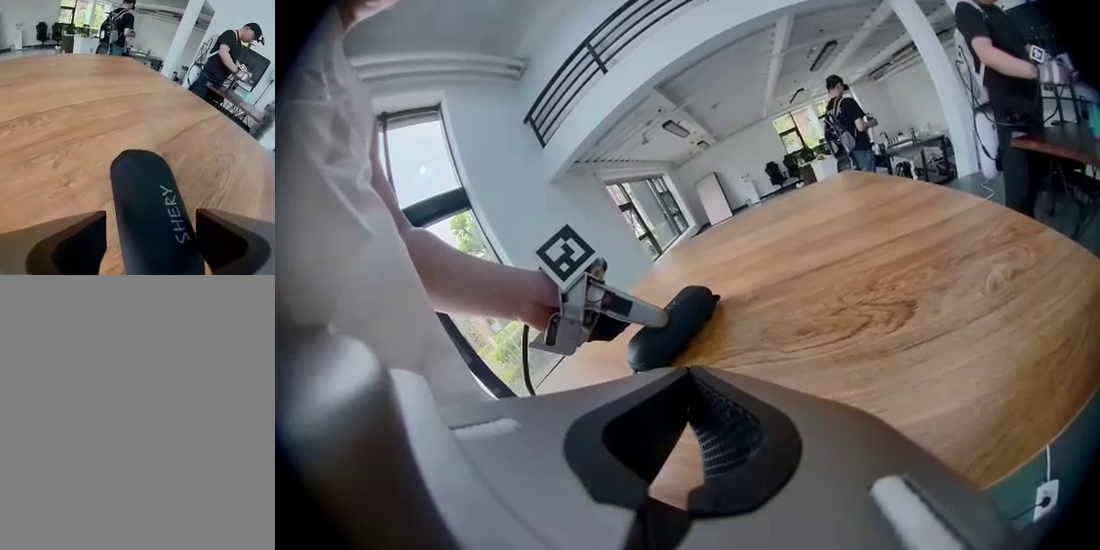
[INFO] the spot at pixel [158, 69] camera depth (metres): 2.80
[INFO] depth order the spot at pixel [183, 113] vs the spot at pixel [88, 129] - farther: spot at pixel [183, 113]
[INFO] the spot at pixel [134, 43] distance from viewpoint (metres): 4.06
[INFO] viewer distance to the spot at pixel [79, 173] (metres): 0.16
